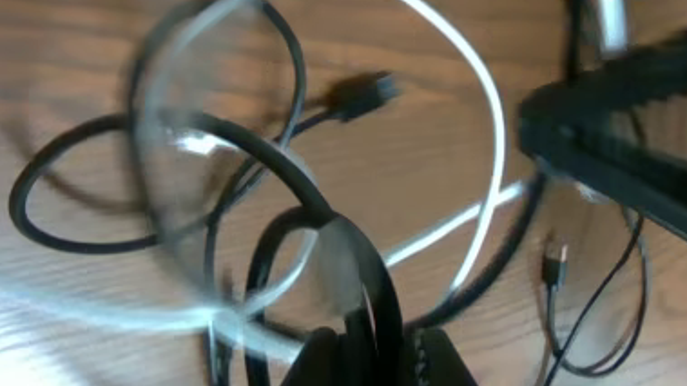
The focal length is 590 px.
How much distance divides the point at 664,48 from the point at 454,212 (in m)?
0.223

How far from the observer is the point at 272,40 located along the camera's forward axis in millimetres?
270

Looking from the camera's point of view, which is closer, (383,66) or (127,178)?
(127,178)

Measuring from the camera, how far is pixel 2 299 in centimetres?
23.0

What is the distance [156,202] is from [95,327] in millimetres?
56

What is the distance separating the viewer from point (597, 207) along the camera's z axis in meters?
0.430

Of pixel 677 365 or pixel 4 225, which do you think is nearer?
pixel 4 225

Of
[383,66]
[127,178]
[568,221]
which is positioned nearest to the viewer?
[127,178]

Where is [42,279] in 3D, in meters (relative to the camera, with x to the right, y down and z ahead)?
(-0.116, 0.033, 0.236)

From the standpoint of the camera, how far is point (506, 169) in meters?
0.369

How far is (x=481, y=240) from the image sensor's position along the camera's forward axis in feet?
1.203

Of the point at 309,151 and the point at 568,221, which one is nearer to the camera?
the point at 309,151

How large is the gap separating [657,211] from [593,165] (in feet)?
0.060

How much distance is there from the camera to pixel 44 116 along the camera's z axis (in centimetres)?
22.6

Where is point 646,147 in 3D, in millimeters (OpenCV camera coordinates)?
(75, -11, 140)

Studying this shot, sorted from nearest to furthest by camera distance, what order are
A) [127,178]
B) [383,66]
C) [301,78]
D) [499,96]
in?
[127,178], [301,78], [383,66], [499,96]

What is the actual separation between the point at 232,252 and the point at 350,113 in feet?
0.292

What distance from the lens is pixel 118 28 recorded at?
234 millimetres

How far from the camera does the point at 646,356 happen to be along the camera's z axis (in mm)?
503

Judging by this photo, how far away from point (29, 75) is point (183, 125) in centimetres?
6.0

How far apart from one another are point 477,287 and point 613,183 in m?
0.238

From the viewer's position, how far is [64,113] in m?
0.230

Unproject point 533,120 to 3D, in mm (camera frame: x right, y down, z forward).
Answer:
(50, -19, 151)
